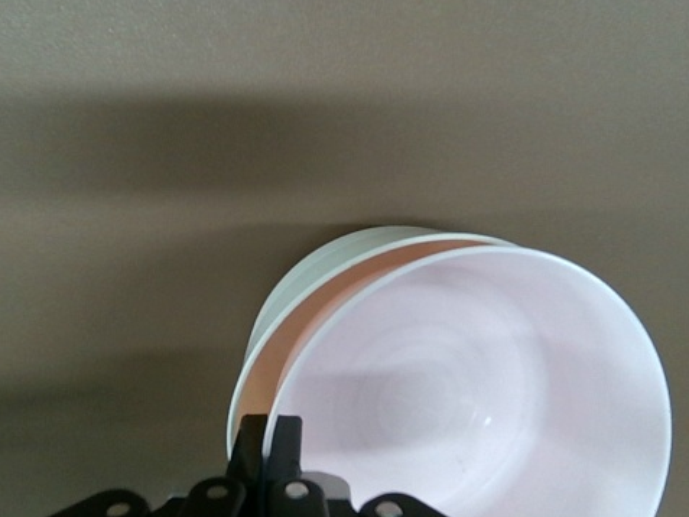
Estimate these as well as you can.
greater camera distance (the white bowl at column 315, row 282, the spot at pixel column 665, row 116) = spot at pixel column 665, row 116
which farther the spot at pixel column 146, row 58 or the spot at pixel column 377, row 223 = spot at pixel column 377, row 223
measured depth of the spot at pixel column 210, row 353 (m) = 0.20
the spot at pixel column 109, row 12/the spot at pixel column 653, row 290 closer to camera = spot at pixel column 109, row 12
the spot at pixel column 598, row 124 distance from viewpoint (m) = 0.21
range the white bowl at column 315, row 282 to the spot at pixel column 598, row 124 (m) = 0.12
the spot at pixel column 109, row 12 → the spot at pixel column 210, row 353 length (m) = 0.11
